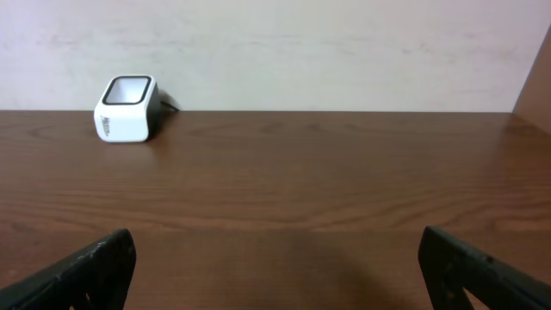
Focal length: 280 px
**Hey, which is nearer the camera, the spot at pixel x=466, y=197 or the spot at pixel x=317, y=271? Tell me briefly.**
The closer one is the spot at pixel x=317, y=271.

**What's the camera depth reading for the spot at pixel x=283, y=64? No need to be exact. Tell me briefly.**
About 56 centimeters from the camera.

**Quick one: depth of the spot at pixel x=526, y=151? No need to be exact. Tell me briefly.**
Around 47 centimeters.

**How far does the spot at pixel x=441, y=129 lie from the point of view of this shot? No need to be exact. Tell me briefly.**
Depth: 55 centimeters.

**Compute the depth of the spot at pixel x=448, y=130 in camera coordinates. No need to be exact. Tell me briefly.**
Somewhere near 54 centimeters.

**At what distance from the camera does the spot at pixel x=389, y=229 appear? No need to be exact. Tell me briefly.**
Close to 32 centimeters.

